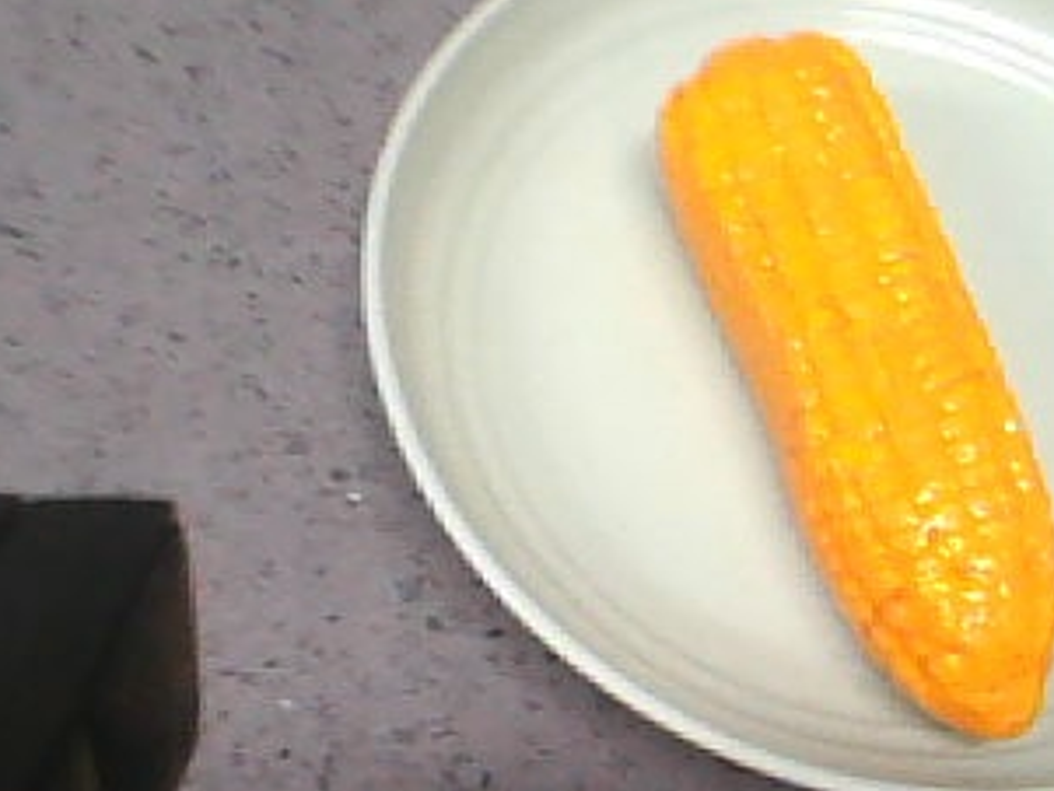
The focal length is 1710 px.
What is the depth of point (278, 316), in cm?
32.2
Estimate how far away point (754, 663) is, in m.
0.291
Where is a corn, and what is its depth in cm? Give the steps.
Pixel: (800, 197)
Edges: (737, 42), (1018, 732)
Apparent span = sqrt((1018 - 737)**2 + (732 - 42)**2) = 745 px
Physical span ~ 13.2 cm
Depth = focal length * physical span / apparent span = 1710 * 13.2 / 745 = 30.3 cm
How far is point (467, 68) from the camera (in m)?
0.339
